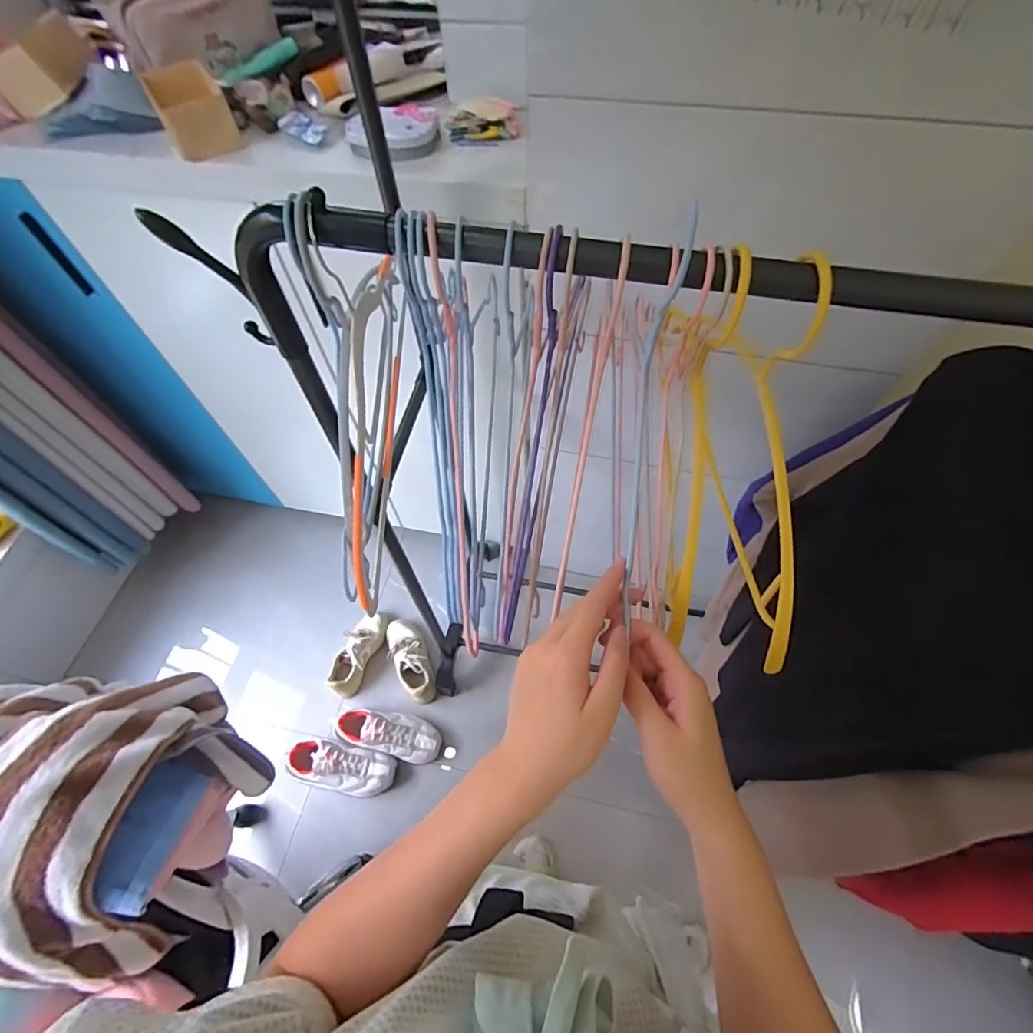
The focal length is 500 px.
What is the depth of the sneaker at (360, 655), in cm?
139.2
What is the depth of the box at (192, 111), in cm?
68.4
